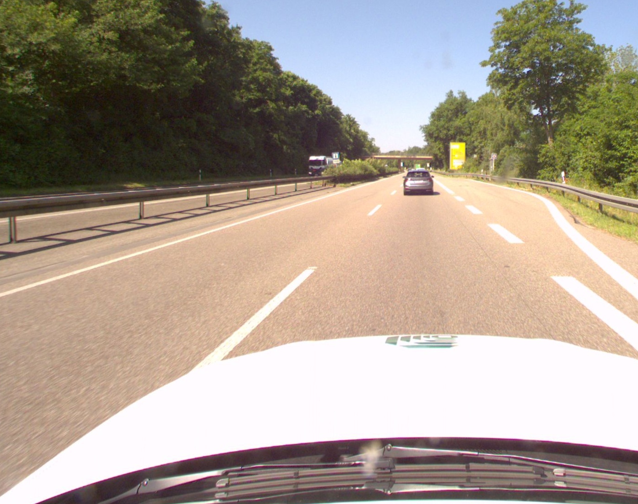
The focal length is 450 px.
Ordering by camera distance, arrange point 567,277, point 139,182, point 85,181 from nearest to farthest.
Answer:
point 567,277
point 85,181
point 139,182

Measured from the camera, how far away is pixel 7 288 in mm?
7218

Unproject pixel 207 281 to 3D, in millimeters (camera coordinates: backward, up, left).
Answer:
(-6869, -353, 1464)

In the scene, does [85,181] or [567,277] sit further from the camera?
[85,181]

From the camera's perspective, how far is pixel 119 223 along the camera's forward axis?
13.3 m

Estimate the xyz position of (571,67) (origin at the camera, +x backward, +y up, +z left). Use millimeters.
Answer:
(-25882, 12037, -16934)

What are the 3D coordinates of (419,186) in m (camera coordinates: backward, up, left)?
(-23.05, 3.37, -5.38)

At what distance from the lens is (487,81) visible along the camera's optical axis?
90.3 feet

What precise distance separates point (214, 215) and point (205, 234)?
4630 mm

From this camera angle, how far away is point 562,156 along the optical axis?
2360cm

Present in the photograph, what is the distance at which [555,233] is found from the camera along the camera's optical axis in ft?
30.7

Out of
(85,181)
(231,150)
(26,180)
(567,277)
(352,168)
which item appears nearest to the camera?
(567,277)

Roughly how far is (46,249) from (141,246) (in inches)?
62.3

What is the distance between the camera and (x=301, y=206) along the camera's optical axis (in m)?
19.4

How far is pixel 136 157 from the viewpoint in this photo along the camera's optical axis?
40130 mm

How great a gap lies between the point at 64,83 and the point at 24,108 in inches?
382

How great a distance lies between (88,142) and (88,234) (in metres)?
27.6

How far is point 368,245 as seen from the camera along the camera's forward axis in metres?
8.98

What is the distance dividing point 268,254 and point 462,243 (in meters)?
3.75

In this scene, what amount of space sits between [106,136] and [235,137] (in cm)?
1934

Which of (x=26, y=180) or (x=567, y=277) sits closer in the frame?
(x=567, y=277)

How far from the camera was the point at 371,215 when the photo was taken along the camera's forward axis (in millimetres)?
14655

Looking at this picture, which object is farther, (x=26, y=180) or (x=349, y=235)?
(x=26, y=180)
